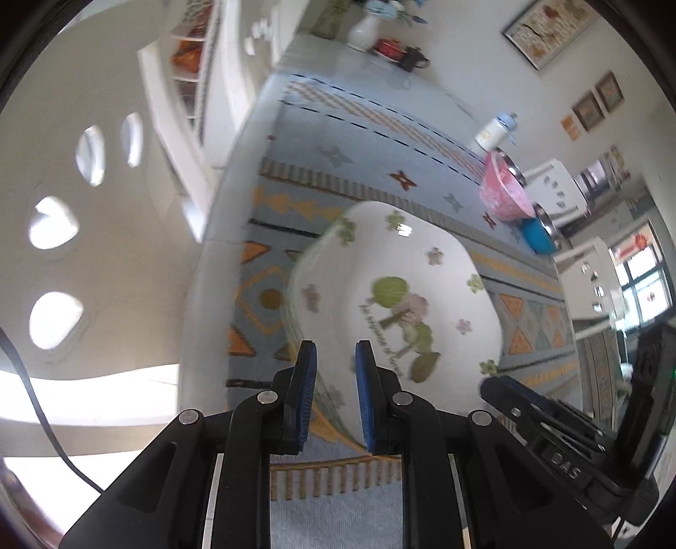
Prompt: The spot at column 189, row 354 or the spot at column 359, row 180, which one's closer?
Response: the spot at column 189, row 354

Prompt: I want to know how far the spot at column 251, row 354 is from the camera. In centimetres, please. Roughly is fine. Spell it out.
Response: seventeen centimetres

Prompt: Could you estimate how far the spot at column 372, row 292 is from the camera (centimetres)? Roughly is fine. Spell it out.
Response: nineteen centimetres

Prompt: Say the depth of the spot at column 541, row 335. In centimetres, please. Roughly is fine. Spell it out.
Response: thirty-five centimetres

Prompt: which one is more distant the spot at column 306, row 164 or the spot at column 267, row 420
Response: the spot at column 306, row 164

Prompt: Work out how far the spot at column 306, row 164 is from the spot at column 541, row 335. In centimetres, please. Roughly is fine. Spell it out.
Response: forty-seven centimetres

